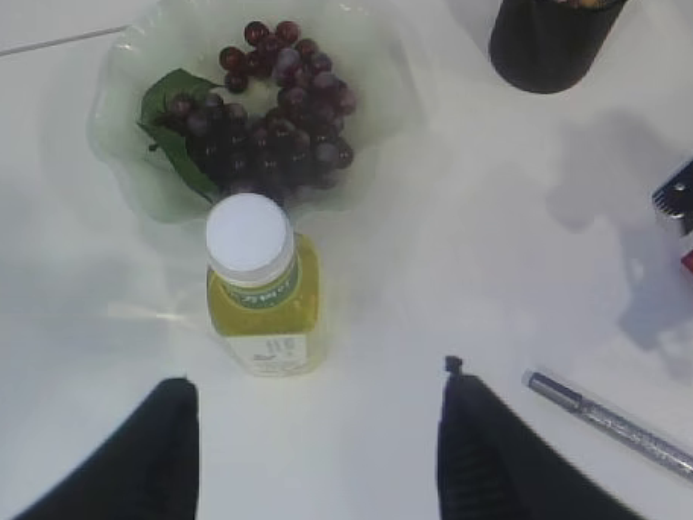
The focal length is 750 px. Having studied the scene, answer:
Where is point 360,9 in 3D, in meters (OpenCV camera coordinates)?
(0.011, -0.190, 0.565)

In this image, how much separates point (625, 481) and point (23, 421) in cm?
39.6

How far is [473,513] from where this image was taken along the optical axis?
10.2 centimetres

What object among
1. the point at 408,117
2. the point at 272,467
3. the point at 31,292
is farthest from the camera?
the point at 408,117

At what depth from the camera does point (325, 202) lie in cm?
51.8

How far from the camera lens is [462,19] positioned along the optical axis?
0.612 metres

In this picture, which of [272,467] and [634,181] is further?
[634,181]

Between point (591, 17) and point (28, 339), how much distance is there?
17.40 inches

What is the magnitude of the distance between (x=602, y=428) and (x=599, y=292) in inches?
3.63

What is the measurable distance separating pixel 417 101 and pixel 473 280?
15.1 cm

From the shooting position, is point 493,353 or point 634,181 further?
point 634,181

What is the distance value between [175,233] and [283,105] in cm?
12.4

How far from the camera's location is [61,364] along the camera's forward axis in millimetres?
517

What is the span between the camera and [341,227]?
0.550m

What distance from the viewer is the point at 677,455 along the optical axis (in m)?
0.493

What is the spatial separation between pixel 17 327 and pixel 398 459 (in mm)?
282

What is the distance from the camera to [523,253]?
54.2 cm

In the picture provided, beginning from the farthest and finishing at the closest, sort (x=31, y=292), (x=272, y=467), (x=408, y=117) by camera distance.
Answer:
1. (x=408, y=117)
2. (x=31, y=292)
3. (x=272, y=467)

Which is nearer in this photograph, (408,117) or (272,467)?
(272,467)

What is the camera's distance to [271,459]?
0.495 m

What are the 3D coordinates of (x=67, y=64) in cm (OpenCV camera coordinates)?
(-22.9, -16.0, 59.9)

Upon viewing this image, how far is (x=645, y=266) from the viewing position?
21.19 inches

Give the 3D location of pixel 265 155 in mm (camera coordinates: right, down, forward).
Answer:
(-55, -70, 500)
